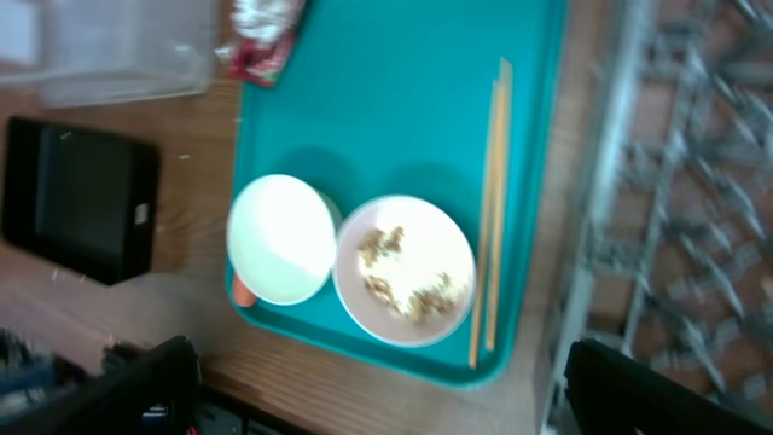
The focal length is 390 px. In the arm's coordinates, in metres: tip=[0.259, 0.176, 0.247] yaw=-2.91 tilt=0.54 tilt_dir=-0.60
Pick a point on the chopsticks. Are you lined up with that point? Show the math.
Chopsticks: pixel (494, 207)
Where the gripper would land: (495, 246)
Offset right in the image ≈ -0.001 m
Offset up in the image ≈ 0.033 m
Image right, in the arm's axes = (cos(yaw), sin(yaw)) = (cos(-2.91), sin(-2.91)) = (-0.973, -0.230)
Image up, in the arm's axes = (-sin(yaw), cos(yaw)) = (0.230, -0.973)
Move = offset right × image right + offset up × image up = -0.001 × (-0.973, -0.230) + 0.033 × (0.230, -0.973) = (0.009, -0.032) m
Goal = tip + move = (0.259, 0.176) + (0.009, -0.032) = (0.268, 0.144) m
Distance to move = √(0.009² + (-0.032)²) = 0.033 m
Lined up (within 0.02 m)? 0.033 ≥ 0.02, so no
